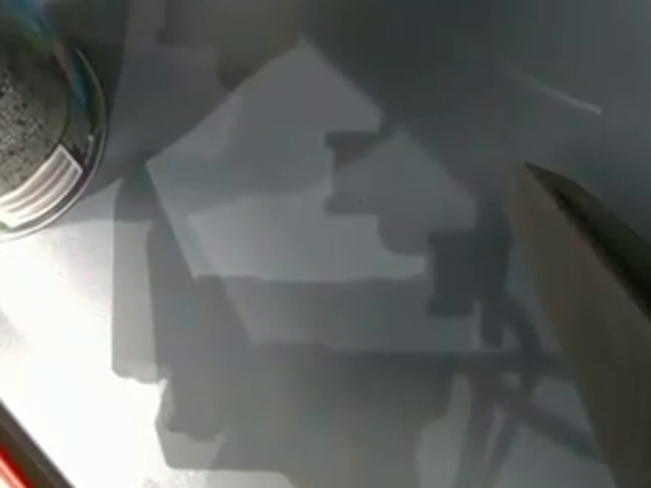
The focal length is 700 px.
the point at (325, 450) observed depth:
21 centimetres
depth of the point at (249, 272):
21 centimetres
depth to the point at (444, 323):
22 centimetres
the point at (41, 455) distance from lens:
19 centimetres
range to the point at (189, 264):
21 centimetres
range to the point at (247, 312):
21 centimetres
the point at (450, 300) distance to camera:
22 centimetres
